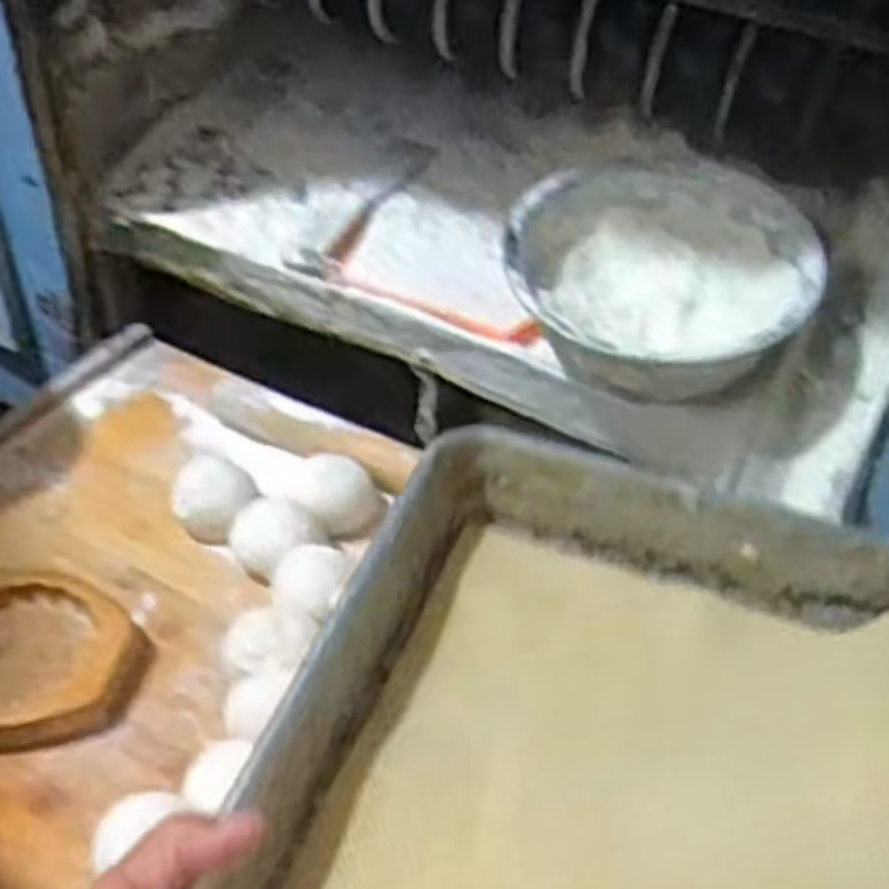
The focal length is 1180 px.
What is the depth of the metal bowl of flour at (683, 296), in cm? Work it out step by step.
Edge pixels: (507, 280), (828, 280)
Actual size ≈ 22.1 cm
Apparent size = 828 - 507 = 321 px
Depth = focal length × actual size / apparent size = 1180 × 22.1 / 321 = 81.2 cm
